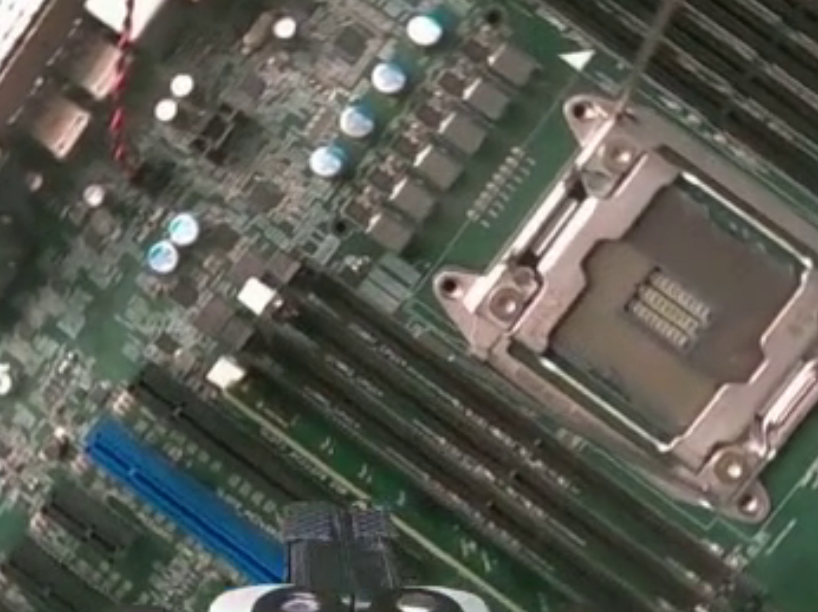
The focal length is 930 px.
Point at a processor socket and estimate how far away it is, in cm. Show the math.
Position in the image: (665, 308)
Edge pixels: (531, 215), (812, 407)
Span in pixels = √((812 - 531)² + (407 - 215)²) = 340 px
Actual span ≈ 8.5 cm
Distance = focal length × actual span / span in pixels = 930 × 8.5 / 340 = 23.2 cm
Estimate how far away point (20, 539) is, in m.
0.257
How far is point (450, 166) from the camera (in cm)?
23.4
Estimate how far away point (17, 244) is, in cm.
24.9
